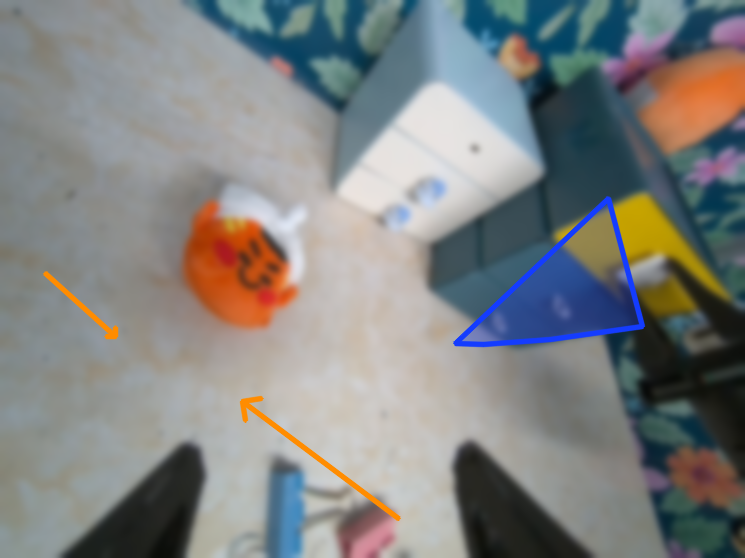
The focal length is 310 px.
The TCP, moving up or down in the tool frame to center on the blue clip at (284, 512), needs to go 6 in down.
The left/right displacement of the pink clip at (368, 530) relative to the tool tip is 1 in to the right.
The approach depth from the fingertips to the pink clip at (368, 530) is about 3 in.
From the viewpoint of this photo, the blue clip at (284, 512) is 9 in away.
